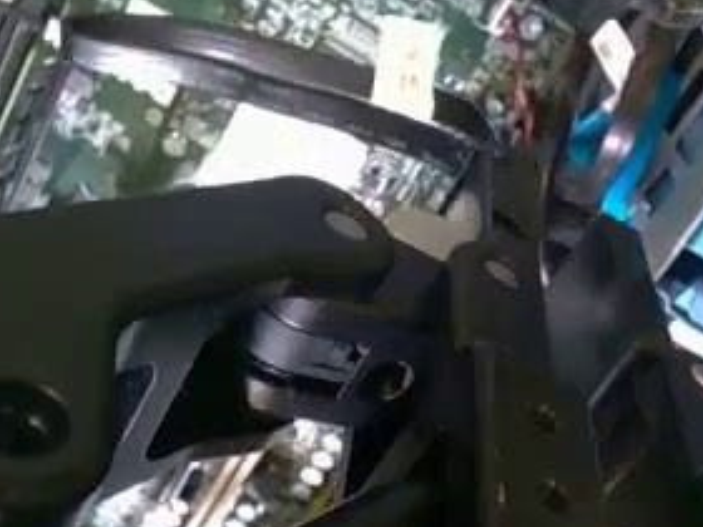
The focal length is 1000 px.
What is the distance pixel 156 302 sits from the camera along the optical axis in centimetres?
8.8

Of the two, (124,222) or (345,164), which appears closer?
(124,222)

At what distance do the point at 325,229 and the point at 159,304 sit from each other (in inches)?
1.00

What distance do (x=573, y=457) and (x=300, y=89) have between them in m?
0.13

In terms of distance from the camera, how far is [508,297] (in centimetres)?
10.9

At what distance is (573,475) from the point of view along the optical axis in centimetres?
8.4

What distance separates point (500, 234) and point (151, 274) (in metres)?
0.06

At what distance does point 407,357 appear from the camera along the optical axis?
4.25 inches

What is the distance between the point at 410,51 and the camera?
0.21 meters

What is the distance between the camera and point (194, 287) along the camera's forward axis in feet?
0.31

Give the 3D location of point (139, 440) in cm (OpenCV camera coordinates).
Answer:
(-1.9, 1.6, 9.4)

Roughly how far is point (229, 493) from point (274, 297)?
30.8cm

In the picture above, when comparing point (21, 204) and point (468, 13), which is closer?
point (468, 13)

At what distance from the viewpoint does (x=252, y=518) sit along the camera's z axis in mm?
404

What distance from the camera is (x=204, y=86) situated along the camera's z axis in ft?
0.66

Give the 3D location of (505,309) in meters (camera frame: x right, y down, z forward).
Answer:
(0.017, 0.005, 0.107)

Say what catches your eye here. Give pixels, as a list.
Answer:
- thin black wire [267,66]

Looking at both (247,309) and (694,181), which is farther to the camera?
(694,181)
